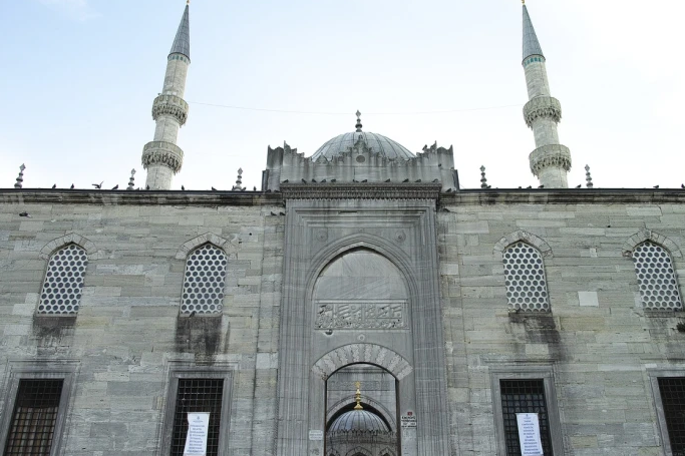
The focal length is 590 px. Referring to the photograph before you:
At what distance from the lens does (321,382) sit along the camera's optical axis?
431 inches

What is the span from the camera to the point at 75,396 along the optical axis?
11.1 meters

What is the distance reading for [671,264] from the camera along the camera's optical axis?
39.5ft

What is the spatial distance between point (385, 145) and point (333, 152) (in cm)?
138

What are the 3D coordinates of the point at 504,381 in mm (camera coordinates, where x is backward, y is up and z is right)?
(-11123, -2902, 3075)

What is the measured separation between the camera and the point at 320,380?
11.0 m

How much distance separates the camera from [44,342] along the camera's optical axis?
11525 millimetres

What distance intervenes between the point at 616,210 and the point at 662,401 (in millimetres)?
3903

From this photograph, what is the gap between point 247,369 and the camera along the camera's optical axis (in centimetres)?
1114

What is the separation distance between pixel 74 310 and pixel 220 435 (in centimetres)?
390

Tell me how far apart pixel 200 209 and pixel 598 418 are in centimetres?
877

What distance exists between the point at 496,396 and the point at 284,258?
190 inches

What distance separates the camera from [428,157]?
1258 cm

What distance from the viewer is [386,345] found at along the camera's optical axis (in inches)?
441

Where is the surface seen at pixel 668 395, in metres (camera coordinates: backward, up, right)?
(-11.03, -3.17, 6.17)

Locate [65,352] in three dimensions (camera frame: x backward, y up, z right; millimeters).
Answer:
(-11417, -2363, -5253)

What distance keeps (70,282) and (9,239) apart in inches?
66.9

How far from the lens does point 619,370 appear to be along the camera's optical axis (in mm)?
11078
